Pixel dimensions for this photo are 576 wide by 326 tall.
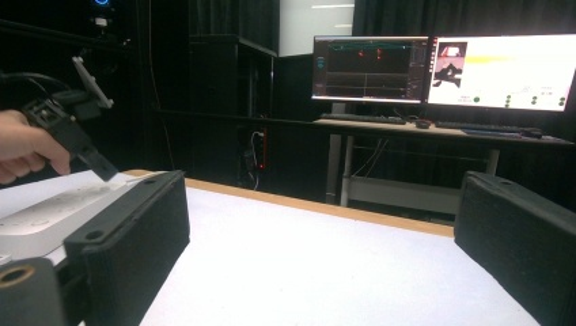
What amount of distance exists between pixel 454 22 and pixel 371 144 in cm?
96.1

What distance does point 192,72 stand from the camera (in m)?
1.789

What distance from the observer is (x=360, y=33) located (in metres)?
2.136

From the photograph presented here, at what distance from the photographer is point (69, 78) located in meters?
1.304

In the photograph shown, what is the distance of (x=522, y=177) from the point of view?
6.411ft

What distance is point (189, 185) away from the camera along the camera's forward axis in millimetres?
653

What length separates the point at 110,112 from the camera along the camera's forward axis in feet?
4.931

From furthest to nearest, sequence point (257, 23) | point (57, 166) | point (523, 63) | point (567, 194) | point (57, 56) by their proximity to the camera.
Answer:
1. point (257, 23)
2. point (567, 194)
3. point (523, 63)
4. point (57, 56)
5. point (57, 166)

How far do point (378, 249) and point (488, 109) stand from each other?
1488mm

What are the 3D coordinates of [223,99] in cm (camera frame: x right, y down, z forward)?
(-38.5, -37.8, 177.4)

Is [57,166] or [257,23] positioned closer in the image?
[57,166]

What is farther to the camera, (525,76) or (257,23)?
(257,23)

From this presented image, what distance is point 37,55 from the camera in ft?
3.865

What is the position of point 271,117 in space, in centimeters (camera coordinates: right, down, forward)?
(-13.5, -36.9, 241.7)

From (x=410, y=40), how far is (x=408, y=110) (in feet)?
1.345

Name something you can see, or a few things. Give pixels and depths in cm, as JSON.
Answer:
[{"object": "power strip", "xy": [41, 215], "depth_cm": 36.9}]

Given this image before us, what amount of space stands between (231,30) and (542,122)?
2307mm

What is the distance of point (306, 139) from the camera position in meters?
2.215
